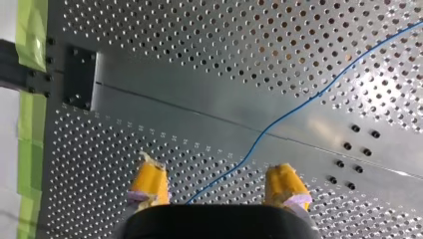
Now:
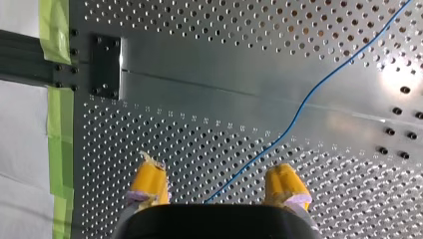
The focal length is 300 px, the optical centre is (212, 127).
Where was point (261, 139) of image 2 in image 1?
[225, 160]
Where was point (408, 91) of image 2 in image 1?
[358, 129]
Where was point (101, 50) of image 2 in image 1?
[76, 62]
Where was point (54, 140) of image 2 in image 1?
[24, 143]
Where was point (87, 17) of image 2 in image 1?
[65, 28]
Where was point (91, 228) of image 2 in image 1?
[56, 229]
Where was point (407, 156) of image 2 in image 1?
[353, 187]
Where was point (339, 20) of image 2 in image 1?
[302, 60]
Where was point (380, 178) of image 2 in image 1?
[329, 204]
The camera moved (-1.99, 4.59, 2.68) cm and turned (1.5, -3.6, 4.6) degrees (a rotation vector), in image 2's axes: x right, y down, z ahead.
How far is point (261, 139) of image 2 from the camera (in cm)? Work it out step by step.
Same point in image 1: (225, 160)
Lens distortion: small
Without the rotation = (225, 160) rotated by (-1.5, 3.6, -4.6) degrees = (247, 166)
Parallax in y = 166 − 139 = 27 px
Pixels from centre = 166 − 127 = 39 px
Depth = (focal length × move down − pixels from centre × move ahead) / parallax = (300 × 4.59 − 39 × 2.68) / 27 = (1377 − 104.52) / 27 = 1272.48 / 27 = 47.1 cm
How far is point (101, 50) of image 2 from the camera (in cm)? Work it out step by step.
Same point in image 1: (76, 62)
Lens distortion: small
Without the rotation = (76, 62) rotated by (-1.5, 3.6, -4.6) degrees = (94, 82)
Parallax in y = 82 − 50 = 32 px
Pixels from centre = 82 − 127 = -45 px
Depth = (focal length × move down − pixels from centre × move ahead) / parallax = (300 × 4.59 − (-45) × 2.68) / 32 = (1377 − (-120.6)) / 32 = 1497.6 / 32 = 46.8 cm
